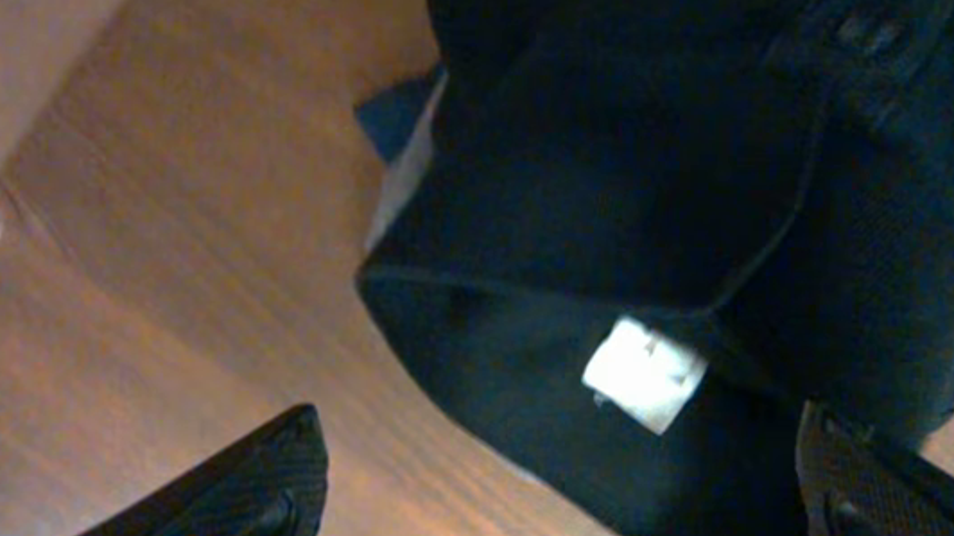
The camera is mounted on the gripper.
Operator: State the lateral offset of the black garment located at 786,128 with respect to the gripper tips.
A) right: 7 centimeters
B) left: 7 centimeters
Robot: A)
Operator: How far is the black garment located at 786,128 from me, looking through this camera?
A) 20 centimeters
B) 39 centimeters
Robot: A)
Operator: in gripper-cam coordinates, is the black garment located at 786,128 an up move or a down move?
A) up
B) down
Robot: A)
